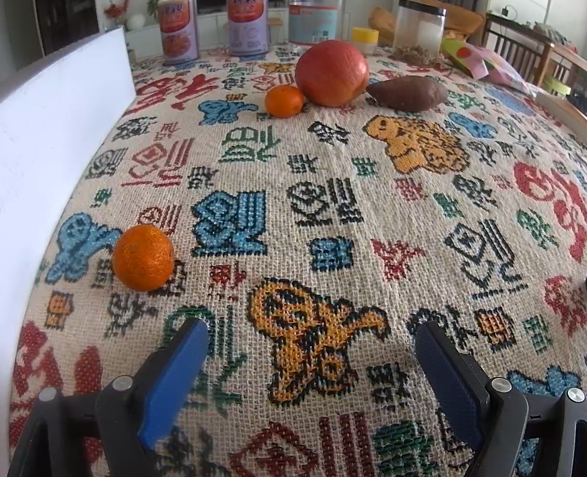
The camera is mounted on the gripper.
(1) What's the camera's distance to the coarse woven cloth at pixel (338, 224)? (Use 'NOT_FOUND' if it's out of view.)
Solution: 15.9 centimetres
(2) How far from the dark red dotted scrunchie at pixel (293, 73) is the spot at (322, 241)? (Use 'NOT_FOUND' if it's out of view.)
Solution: NOT_FOUND
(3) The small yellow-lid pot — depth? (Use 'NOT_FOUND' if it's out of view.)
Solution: 39.4 centimetres
